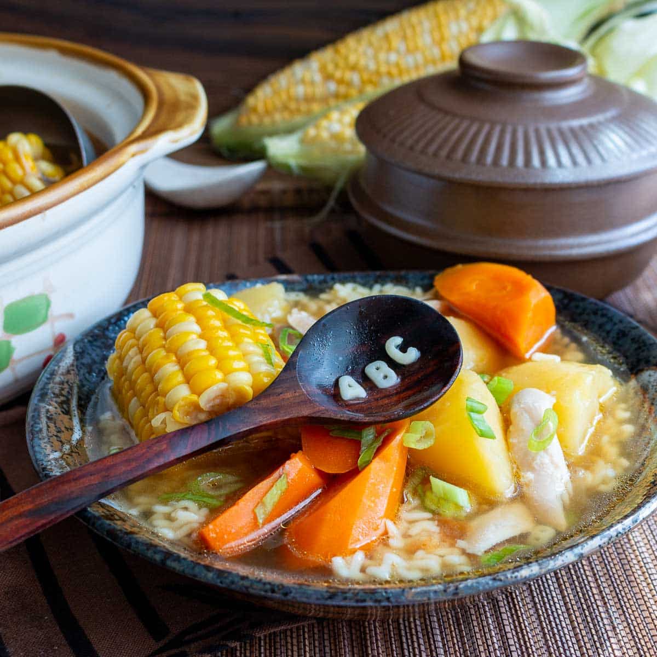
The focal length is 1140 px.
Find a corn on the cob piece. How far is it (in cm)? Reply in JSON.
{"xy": [188, 361], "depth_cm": 36.9}
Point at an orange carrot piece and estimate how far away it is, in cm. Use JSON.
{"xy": [353, 505], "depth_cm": 34.7}
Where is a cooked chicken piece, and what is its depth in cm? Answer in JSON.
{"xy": [539, 464], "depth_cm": 36.8}
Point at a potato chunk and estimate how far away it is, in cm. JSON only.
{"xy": [466, 443], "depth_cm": 36.5}
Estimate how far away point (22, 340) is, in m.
0.413
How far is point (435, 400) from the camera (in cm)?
36.8
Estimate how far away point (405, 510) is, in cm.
35.9
